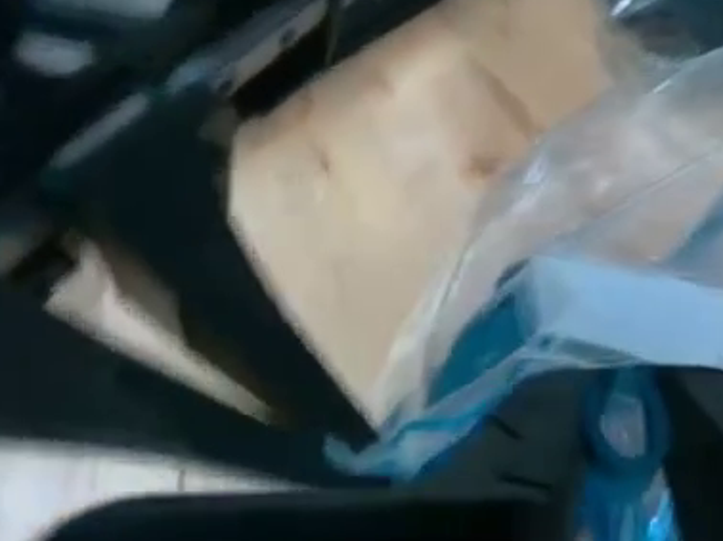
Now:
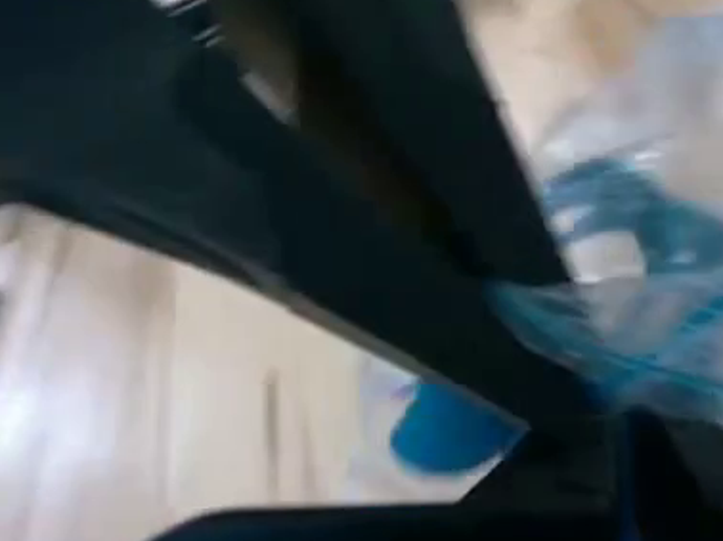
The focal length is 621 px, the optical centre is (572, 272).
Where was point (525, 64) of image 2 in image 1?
[400, 139]
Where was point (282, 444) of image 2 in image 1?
hidden
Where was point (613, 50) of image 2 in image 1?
[471, 119]
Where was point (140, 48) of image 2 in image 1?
moved
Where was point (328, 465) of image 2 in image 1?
hidden
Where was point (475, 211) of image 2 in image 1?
moved
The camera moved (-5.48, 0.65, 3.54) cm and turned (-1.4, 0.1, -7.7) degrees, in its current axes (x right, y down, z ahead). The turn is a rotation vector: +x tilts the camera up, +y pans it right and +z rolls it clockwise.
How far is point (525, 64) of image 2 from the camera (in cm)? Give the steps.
Same point in image 1: (400, 139)
Lens distortion: small
With the camera's turn undone = (400, 139) rotated by (1.4, -0.1, 7.7) degrees = (418, 101)
Shift in x = 418 - 525 = -107 px
Pixels from centre = 418 - 572 = -154 px
Depth = (focal length × move right - pixels from centre × move ahead) / shift = (621 × (-5.48) - (-154) × 3.54) / (-107) = (-3403.08 - (-545.16)) / (-107) = -2857.92 / (-107) = 26.7 cm
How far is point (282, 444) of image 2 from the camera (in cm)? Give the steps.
Same point in image 1: hidden, so can't triangulate
Depth by eye ≈ 18.3 cm
